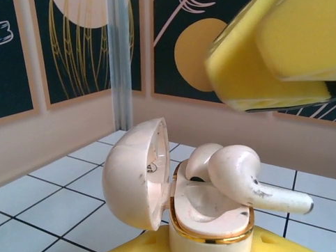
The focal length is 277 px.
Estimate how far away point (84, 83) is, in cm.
70.2
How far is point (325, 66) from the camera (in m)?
0.07
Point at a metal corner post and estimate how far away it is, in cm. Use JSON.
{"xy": [121, 44], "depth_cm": 76.1}
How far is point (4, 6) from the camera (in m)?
0.49
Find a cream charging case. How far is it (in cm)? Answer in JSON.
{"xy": [204, 246], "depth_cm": 6.2}
